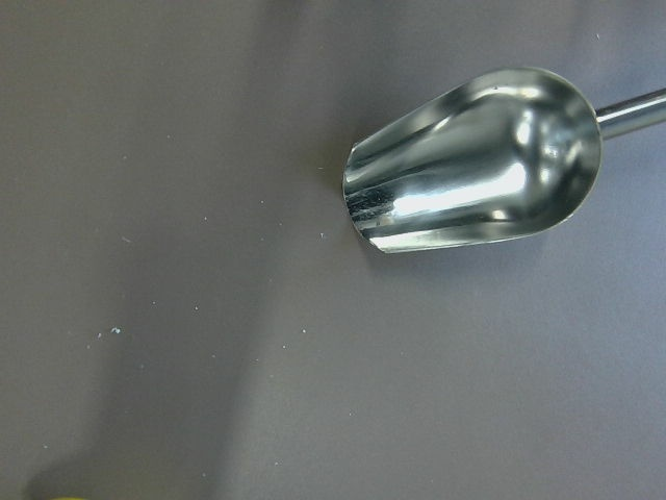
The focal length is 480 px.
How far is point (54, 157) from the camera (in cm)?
30.5
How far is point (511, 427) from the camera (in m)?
0.32
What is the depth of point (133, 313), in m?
0.31
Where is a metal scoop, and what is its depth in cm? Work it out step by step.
Location: (495, 160)
Edge pixels: (472, 80), (546, 228)
Size in the image = √((546 − 472)² + (228 − 80)²) = 165 px
Real size ≈ 9.7 cm
Distance from the camera = focal length × real size / size in the image = 480 × 9.7 / 165 = 28.2 cm
